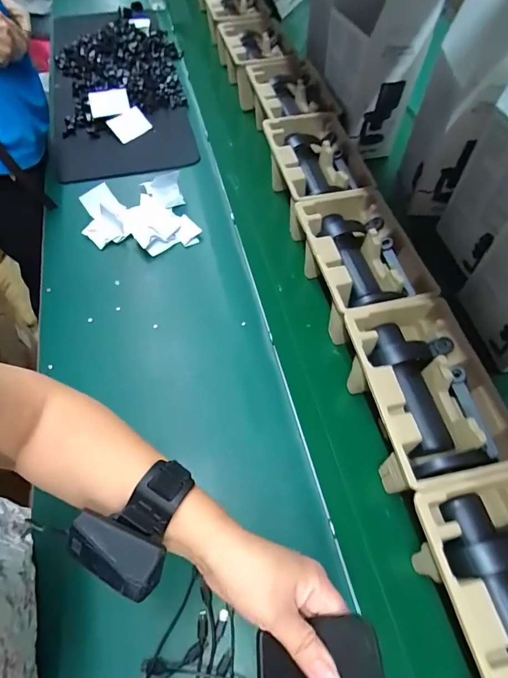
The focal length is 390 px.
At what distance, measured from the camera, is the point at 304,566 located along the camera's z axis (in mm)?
279

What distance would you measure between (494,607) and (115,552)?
1.123ft

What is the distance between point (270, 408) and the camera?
0.62 m

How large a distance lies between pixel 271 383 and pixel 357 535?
0.25 metres

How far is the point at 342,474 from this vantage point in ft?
1.93

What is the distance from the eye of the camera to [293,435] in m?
0.61

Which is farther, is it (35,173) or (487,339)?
(35,173)

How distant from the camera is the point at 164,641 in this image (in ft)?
1.35

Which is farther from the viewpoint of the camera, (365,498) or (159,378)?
(159,378)

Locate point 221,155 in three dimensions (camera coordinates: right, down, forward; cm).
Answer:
(-7.5, -42.4, 90.6)

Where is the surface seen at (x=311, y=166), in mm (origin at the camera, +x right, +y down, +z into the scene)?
(112, -333, 754)

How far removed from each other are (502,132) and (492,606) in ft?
1.94

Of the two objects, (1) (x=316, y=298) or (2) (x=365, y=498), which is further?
(1) (x=316, y=298)

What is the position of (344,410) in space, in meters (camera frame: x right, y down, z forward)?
(0.137, 0.108, 0.591)

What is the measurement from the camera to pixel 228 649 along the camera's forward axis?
0.41 m

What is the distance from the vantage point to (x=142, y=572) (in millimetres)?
253

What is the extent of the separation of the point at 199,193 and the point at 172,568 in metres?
0.65

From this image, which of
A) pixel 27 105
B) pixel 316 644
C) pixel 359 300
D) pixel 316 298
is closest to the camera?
pixel 316 644

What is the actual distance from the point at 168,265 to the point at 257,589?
54.9 centimetres

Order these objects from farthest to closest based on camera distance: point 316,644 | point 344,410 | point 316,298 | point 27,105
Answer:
point 27,105
point 316,298
point 344,410
point 316,644

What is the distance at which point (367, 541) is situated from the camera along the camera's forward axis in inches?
21.32

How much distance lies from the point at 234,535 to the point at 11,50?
2.685 ft

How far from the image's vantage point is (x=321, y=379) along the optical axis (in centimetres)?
62.3
